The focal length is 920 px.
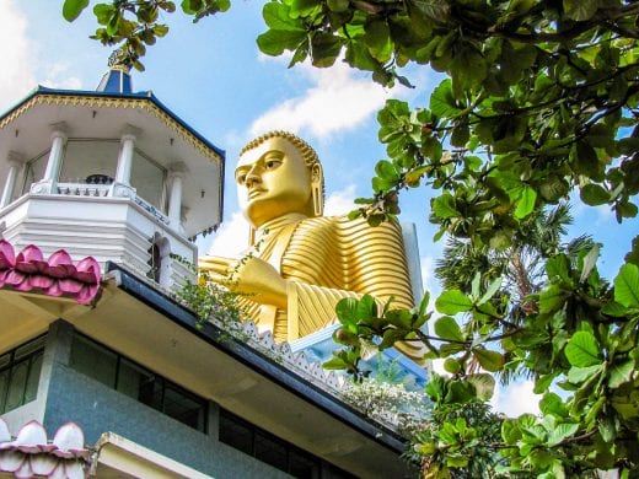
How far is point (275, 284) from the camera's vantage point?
61.3ft

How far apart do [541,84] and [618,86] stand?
429 mm

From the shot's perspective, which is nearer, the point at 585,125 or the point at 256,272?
the point at 585,125

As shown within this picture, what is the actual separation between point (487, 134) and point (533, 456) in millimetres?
1947

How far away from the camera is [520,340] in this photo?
5.21 meters

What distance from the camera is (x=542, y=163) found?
207 inches

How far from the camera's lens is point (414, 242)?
22.9 metres

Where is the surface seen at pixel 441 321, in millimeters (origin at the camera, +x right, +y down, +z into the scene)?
(677, 452, 5086)

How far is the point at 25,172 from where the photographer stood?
14805 mm

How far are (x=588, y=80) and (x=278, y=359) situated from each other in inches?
262

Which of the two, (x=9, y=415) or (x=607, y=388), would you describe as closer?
(x=607, y=388)

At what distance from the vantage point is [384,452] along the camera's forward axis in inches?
480

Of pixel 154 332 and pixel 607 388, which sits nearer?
pixel 607 388

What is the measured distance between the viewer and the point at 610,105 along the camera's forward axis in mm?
5149

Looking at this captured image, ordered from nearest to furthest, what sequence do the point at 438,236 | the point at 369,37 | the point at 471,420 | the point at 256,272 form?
the point at 369,37, the point at 438,236, the point at 471,420, the point at 256,272

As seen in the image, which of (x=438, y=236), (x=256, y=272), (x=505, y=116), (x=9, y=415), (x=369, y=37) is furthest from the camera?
(x=256, y=272)

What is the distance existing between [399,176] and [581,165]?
1.43 metres

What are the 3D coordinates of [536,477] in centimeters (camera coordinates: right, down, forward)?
(157, 172, 665)

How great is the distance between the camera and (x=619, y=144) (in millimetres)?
5287

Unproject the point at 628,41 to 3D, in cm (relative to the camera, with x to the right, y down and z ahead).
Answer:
(213, -137, 635)

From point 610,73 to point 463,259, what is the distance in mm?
11566

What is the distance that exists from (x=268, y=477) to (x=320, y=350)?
552 cm

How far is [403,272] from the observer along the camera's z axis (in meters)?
21.5
